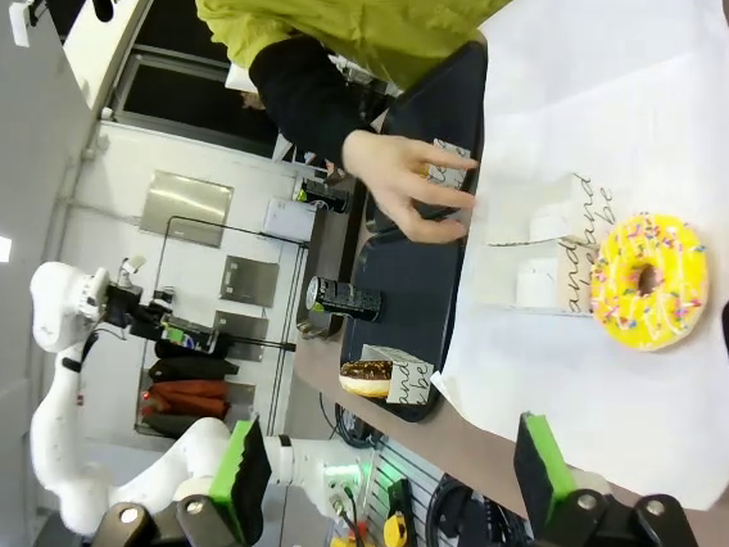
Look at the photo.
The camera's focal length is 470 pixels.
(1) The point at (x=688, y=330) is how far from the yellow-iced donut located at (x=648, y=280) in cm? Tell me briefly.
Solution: Approximately 5cm.
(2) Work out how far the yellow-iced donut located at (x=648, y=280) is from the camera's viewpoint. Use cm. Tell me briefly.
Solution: The yellow-iced donut located at (x=648, y=280) sits about 28cm away.
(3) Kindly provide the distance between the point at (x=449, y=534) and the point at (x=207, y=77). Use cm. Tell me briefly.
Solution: My estimate is 425cm.
